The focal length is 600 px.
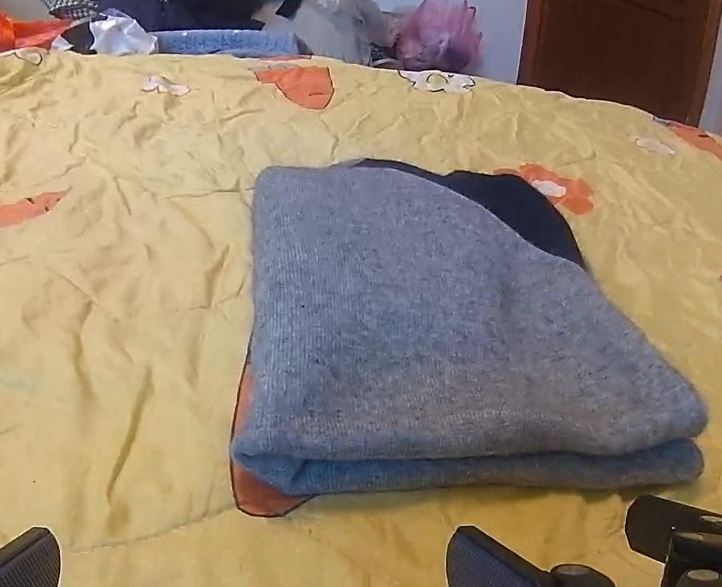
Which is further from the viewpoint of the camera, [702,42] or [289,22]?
[702,42]

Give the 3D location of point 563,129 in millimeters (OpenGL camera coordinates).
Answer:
(240, 195, -657)

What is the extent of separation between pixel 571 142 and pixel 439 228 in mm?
380

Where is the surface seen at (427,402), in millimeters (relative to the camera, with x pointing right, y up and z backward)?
(27, -43, -236)

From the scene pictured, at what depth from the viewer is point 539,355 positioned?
275mm

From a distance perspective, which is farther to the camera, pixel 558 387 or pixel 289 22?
pixel 289 22

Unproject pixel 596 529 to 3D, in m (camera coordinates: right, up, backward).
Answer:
(0.100, -0.090, -0.217)

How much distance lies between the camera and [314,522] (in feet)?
0.689

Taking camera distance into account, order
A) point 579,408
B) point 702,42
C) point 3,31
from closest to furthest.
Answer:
point 579,408
point 3,31
point 702,42

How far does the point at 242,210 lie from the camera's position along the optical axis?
0.406 metres

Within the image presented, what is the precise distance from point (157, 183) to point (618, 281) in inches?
13.41

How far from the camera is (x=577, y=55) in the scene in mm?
2261

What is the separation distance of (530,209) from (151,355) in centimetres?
24.6

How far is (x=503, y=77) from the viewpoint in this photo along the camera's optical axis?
7.812ft

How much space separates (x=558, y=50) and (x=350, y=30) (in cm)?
93.9

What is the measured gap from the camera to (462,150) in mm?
560

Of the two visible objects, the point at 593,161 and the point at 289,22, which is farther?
the point at 289,22

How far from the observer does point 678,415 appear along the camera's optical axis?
0.745ft

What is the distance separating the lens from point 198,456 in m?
0.229

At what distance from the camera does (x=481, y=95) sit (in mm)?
705

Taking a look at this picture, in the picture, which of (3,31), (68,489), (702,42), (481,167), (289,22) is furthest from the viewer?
(702,42)

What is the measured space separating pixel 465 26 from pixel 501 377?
6.774 feet

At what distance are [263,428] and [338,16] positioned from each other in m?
1.885
